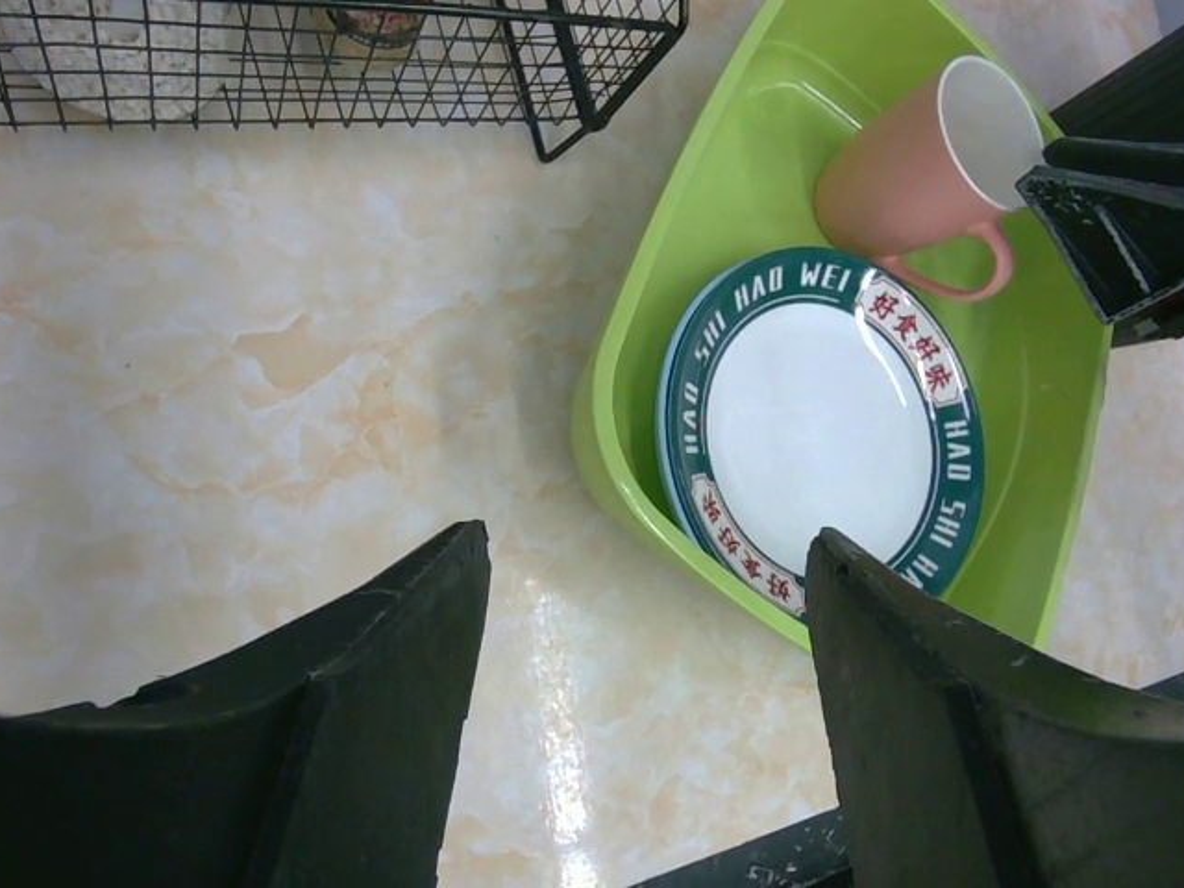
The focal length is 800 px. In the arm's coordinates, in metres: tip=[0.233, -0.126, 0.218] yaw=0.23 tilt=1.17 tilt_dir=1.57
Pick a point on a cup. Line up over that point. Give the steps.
Cup: at (918, 180)
Where the gripper would land: (395, 597)
Gap right in the image: about 0.220 m
Gap up in the image: about 0.208 m
Image right, in the arm's axes = (cos(yaw), sin(yaw)) = (cos(0.23), sin(0.23)) = (0.974, 0.228)
Image up, in the arm's axes = (-sin(yaw), cos(yaw)) = (-0.228, 0.974)
Move = gap right * image right + gap up * image up = 0.220 * (0.974, 0.228) + 0.208 * (-0.228, 0.974) = (0.167, 0.253) m
Goal = tip + move = (0.233, -0.126) + (0.167, 0.253) = (0.400, 0.127) m
Distance to move = sqrt(0.167^2 + 0.253^2) = 0.303 m
Already lined up (within 0.02 m)? 0.303 >= 0.02, so no
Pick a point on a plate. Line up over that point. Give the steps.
Plate: at (820, 420)
Where the gripper would land: (395, 597)
Gap right in the image: about 0.210 m
Gap up in the image: about 0.099 m
Image right, in the arm's axes = (cos(yaw), sin(yaw)) = (cos(0.23), sin(0.23)) = (0.974, 0.228)
Image up, in the arm's axes = (-sin(yaw), cos(yaw)) = (-0.228, 0.974)
Move = gap right * image right + gap up * image up = 0.210 * (0.974, 0.228) + 0.099 * (-0.228, 0.974) = (0.182, 0.144) m
Goal = tip + move = (0.233, -0.126) + (0.182, 0.144) = (0.415, 0.018) m
Distance to move = sqrt(0.182^2 + 0.144^2) = 0.232 m
Already lined up (within 0.02 m)? 0.232 >= 0.02, so no
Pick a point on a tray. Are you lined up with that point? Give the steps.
Tray: at (831, 56)
Where the gripper would land: (395, 597)
Gap right in the image: about 0.222 m
Gap up in the image: about 0.324 m
Image right, in the arm's axes = (cos(yaw), sin(yaw)) = (cos(0.23), sin(0.23)) = (0.974, 0.228)
Image up, in the arm's axes = (-sin(yaw), cos(yaw)) = (-0.228, 0.974)
Move = gap right * image right + gap up * image up = 0.222 * (0.974, 0.228) + 0.324 * (-0.228, 0.974) = (0.142, 0.366) m
Goal = tip + move = (0.233, -0.126) + (0.142, 0.366) = (0.375, 0.240) m
Distance to move = sqrt(0.142^2 + 0.366^2) = 0.393 m
Lined up (within 0.02 m)? 0.393 >= 0.02, so no
